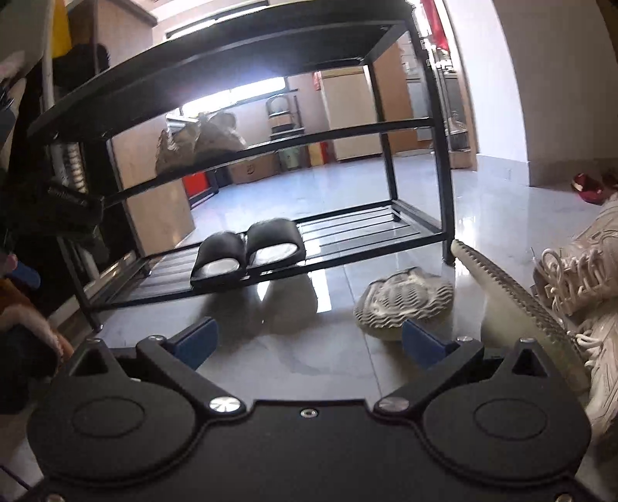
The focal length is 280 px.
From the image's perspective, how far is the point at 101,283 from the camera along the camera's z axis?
0.638 m

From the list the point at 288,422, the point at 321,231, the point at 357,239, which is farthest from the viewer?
the point at 321,231

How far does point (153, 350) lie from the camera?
7.5cm

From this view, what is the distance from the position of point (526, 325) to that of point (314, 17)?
476 millimetres

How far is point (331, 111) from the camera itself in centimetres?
249.7

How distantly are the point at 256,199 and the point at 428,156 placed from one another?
1409 mm

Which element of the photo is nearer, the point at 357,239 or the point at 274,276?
the point at 274,276

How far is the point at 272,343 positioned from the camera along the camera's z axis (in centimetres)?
39.6

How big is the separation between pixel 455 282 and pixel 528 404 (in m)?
0.438

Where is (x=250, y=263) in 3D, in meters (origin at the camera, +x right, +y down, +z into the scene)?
(-0.108, 0.023, 0.534)

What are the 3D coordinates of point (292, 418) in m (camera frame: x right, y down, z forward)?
(-0.003, 0.034, 0.052)

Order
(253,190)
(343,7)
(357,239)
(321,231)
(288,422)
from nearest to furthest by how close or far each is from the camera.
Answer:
(288,422), (343,7), (357,239), (321,231), (253,190)

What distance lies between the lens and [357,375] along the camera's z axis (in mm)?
308

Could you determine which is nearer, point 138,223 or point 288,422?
point 288,422

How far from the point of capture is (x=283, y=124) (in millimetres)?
2804

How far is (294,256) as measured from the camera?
50.0 cm

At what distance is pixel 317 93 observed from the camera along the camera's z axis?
284.0 cm

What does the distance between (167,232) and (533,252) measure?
111.8cm

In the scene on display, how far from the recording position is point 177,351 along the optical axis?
0.092 meters

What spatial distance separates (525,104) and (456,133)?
20.35 inches

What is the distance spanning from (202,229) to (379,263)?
0.935 meters

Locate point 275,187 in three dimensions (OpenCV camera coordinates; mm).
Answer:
(-223, -432, 1928)

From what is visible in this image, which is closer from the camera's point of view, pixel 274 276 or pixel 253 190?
pixel 274 276
